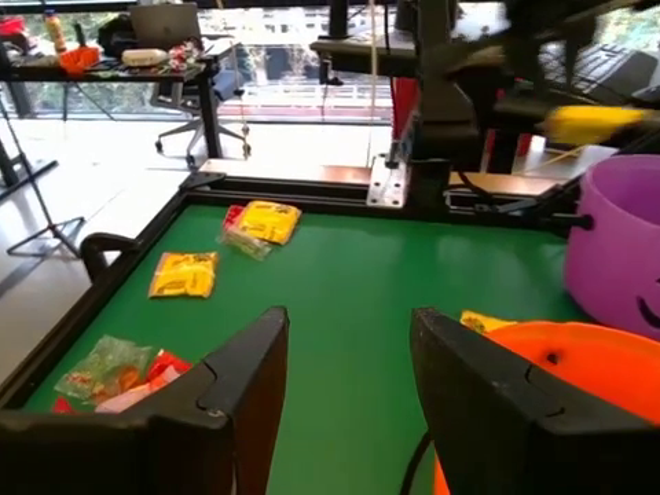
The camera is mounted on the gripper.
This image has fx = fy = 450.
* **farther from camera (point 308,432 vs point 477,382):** point 308,432
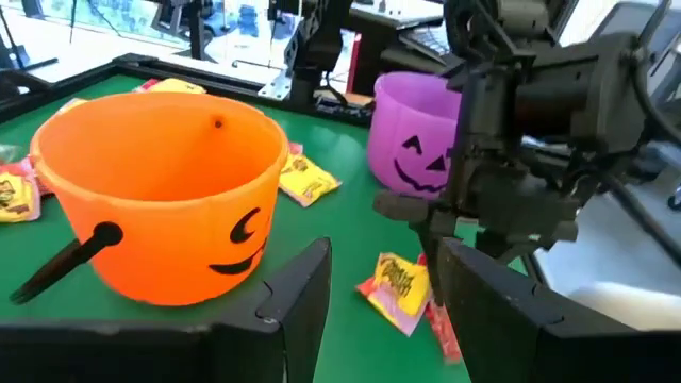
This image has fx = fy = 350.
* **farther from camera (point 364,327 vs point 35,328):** point 364,327
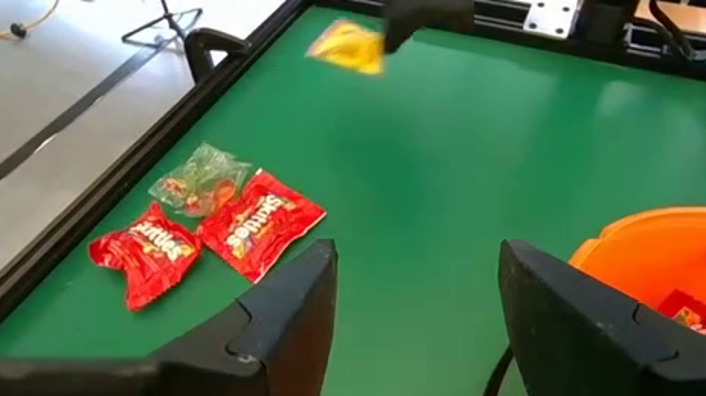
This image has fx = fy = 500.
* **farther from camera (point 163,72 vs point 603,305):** point 163,72
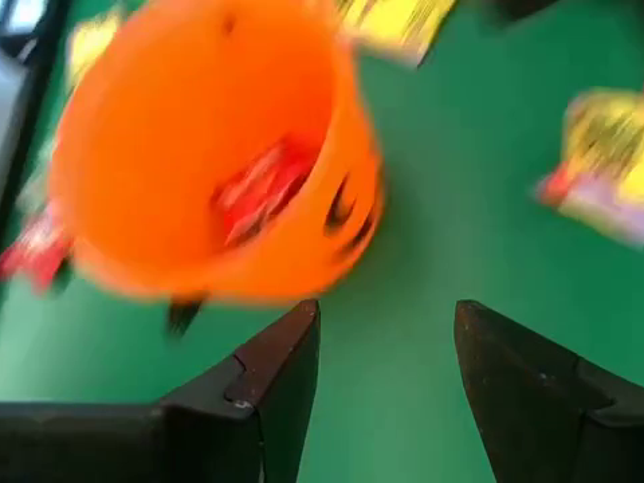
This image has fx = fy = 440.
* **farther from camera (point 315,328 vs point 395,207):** point 395,207
